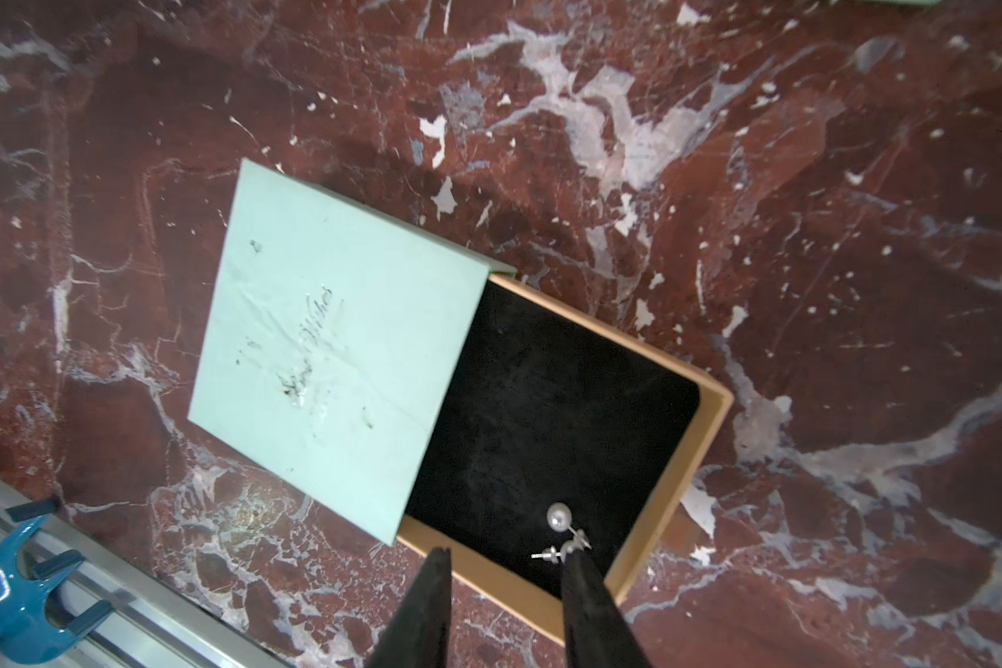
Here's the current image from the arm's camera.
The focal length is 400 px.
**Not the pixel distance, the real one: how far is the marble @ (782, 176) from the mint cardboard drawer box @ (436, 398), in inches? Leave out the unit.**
5

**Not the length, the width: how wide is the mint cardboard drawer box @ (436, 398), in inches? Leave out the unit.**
4

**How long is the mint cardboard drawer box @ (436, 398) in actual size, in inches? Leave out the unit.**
6

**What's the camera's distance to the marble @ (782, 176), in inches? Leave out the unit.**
5

